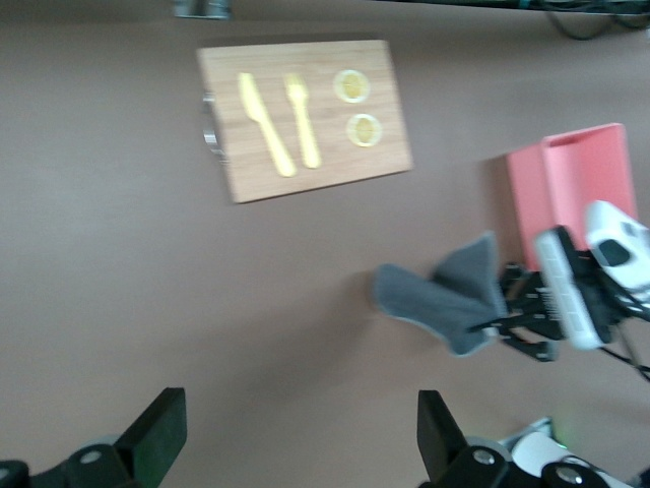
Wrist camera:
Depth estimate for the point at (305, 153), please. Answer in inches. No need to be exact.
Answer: It's roughly 26 in from the lens.
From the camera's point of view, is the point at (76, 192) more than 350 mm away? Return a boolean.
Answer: True
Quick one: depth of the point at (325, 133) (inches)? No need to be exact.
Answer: Looks like 26 in.
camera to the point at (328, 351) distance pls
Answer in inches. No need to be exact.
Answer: Approximately 27 in.
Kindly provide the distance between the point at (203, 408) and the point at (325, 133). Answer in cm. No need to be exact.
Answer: Roughly 49 cm in a straight line.
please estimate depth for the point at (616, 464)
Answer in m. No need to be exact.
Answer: 1.02 m or so.
